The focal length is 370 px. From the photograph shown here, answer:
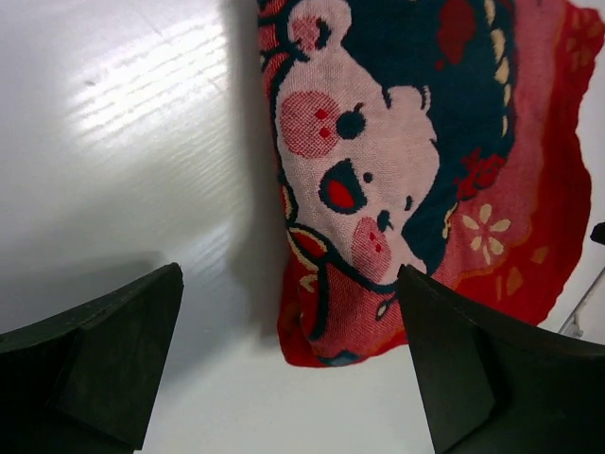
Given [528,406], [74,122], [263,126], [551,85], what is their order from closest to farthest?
[528,406] < [74,122] < [263,126] < [551,85]

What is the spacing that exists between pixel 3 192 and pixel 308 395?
0.640ft

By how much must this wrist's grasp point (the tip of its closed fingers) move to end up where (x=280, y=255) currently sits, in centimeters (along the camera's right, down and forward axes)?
(-0.7, -0.4, 4.5)

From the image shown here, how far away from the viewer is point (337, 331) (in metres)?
0.16

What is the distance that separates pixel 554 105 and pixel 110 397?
0.27m

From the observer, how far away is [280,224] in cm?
18.9

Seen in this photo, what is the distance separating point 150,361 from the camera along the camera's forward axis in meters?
0.12

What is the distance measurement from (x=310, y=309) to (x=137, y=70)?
0.12 m

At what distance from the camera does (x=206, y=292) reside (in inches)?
6.88

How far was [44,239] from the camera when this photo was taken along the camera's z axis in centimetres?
13.1

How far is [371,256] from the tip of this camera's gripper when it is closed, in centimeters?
4.1

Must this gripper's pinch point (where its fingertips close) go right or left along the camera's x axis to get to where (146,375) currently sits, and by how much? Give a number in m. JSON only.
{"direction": "left", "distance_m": 0.043}

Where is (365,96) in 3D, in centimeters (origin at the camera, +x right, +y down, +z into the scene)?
(2.4, -5.3, 15.0)

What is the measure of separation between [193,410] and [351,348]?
8.9 centimetres

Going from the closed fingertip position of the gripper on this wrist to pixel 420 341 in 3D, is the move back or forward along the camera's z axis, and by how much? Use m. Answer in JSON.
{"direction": "back", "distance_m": 0.028}

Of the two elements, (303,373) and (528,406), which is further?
(303,373)

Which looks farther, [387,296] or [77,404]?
[387,296]

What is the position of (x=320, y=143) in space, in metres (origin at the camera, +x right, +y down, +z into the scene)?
(0.006, -0.033, 0.146)

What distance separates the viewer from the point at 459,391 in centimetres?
9.1

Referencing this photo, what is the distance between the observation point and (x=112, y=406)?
0.10 meters

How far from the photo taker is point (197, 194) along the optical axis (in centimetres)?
16.0

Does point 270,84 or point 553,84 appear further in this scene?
point 553,84

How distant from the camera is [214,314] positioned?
0.592ft

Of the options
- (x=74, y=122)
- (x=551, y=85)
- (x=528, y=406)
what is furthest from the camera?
(x=551, y=85)

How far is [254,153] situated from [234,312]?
0.08m

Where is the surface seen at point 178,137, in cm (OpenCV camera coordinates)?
(-5.1, -3.6, 14.8)

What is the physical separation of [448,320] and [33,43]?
0.489ft
